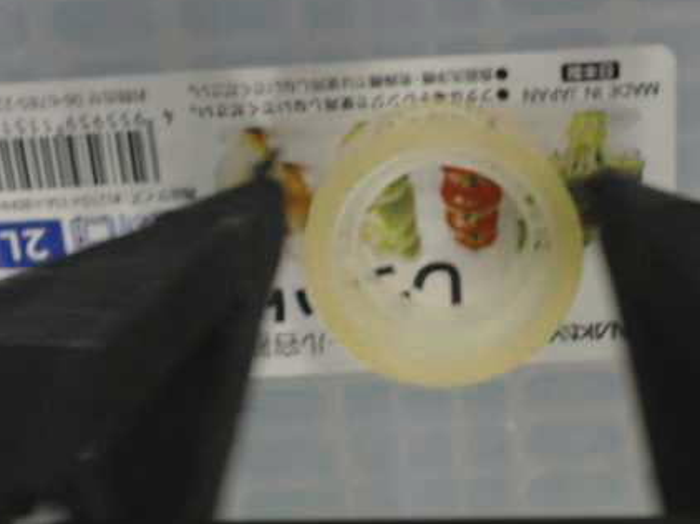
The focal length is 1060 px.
* **the tape roll near (442, 236) width across:** 4.2 cm
